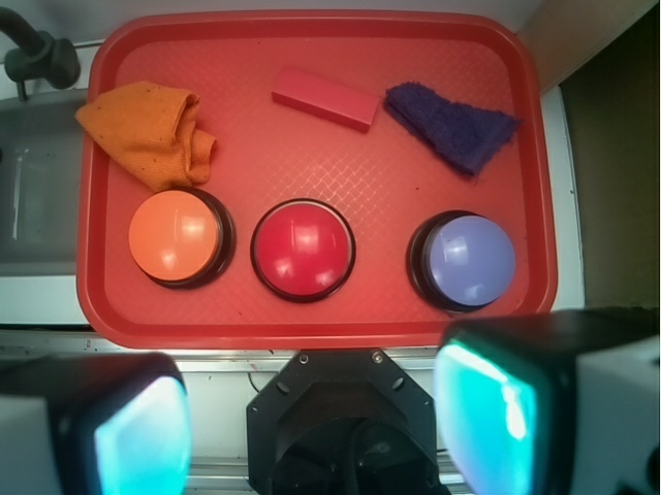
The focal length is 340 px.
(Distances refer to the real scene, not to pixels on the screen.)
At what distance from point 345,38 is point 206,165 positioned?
0.569 feet

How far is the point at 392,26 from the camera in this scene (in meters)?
0.299

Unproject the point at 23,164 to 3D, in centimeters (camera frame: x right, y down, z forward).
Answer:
(-27.6, -8.4, 30.0)

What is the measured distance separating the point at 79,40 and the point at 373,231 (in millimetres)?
340

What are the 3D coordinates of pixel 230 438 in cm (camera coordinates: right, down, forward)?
(-7.0, 15.7, 28.0)

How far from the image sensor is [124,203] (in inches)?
11.48

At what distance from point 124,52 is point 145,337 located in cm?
26.1

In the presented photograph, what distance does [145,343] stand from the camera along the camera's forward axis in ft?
0.886

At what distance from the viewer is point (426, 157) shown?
29.6cm

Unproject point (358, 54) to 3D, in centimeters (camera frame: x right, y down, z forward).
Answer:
(4.1, -18.1, 30.4)

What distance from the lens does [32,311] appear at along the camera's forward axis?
28.6 centimetres

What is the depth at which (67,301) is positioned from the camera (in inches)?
11.31

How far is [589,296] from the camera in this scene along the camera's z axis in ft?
0.970

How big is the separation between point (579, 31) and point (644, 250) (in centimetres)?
18.4

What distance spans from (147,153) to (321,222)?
0.153 metres

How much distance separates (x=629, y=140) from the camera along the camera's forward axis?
0.804ft

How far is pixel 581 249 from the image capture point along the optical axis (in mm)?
302

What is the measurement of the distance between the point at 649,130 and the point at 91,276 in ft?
1.494
